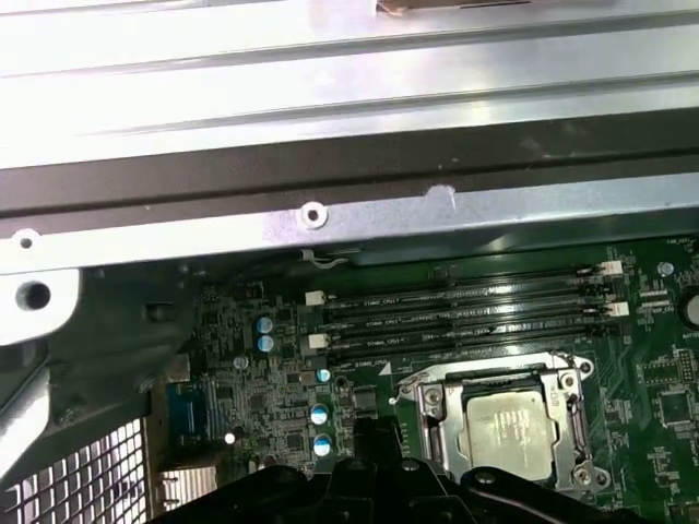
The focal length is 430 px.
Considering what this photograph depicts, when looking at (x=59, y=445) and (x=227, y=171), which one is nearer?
(x=227, y=171)

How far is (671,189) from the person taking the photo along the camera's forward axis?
79 mm

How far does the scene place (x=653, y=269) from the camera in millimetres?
232

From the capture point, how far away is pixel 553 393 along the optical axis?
0.709 feet

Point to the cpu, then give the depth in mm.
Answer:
[508,424], 213 mm

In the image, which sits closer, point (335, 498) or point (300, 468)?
point (335, 498)

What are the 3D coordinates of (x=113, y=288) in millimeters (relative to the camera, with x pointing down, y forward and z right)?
(5, 111, -61)

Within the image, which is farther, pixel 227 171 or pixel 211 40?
pixel 211 40

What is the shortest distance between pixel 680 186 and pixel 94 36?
0.991 ft

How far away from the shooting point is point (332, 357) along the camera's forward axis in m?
0.22

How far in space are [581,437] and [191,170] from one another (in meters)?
0.23

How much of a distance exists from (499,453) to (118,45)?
311 mm

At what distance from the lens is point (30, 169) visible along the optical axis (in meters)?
0.08

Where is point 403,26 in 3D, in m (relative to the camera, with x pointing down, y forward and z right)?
(-0.148, 0.263, 0.034)

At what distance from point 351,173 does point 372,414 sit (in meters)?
0.17

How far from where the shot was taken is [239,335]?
0.22m

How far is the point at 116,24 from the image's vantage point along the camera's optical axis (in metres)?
0.26

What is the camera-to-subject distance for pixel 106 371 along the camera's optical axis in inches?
4.57
